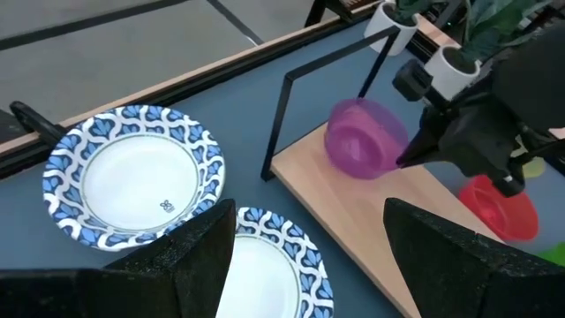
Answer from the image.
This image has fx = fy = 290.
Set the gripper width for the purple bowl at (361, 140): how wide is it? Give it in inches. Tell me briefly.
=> A grasp on the purple bowl at (361, 140) requires a jaw opening of about 4.1 inches.
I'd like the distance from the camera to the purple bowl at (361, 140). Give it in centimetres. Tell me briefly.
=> In this image, the depth of the purple bowl at (361, 140) is roughly 38.2 centimetres.
